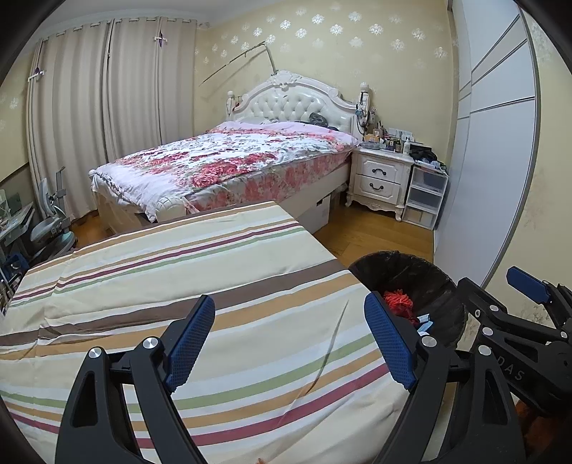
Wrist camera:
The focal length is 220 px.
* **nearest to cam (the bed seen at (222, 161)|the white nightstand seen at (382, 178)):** The bed.
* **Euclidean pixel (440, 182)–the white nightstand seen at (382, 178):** 51.8 cm.
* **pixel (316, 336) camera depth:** 22.7 cm.
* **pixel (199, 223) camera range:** 44.0 cm.
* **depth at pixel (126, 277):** 29.2 cm.
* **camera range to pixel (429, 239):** 154.5 cm.
